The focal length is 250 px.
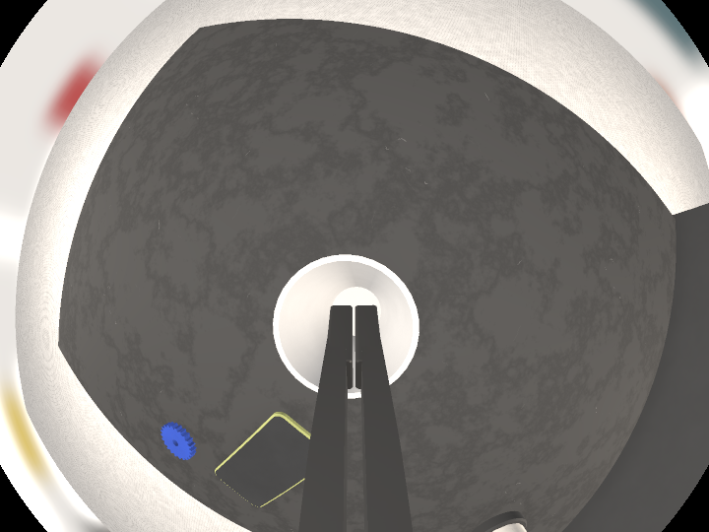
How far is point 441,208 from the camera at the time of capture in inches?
8.93

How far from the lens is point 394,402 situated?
212 millimetres

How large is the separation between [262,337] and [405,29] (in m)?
1.723

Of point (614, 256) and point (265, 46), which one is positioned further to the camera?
point (265, 46)

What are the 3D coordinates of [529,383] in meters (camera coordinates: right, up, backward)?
(0.185, -0.125, -0.203)

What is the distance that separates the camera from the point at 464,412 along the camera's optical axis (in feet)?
0.675

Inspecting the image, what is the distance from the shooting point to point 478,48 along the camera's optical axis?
97.7cm

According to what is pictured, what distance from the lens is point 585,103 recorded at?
0.907m

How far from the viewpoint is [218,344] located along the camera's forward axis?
0.227 meters

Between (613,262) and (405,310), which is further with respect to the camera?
(613,262)

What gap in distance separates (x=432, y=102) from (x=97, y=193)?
546 millimetres

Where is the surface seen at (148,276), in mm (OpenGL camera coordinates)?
(-256, -13, -241)

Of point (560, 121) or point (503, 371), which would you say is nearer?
point (503, 371)

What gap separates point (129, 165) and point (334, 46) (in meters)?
0.358

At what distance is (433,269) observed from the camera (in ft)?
0.728

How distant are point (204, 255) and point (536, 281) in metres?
0.349

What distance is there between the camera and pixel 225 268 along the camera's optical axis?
9.23 inches
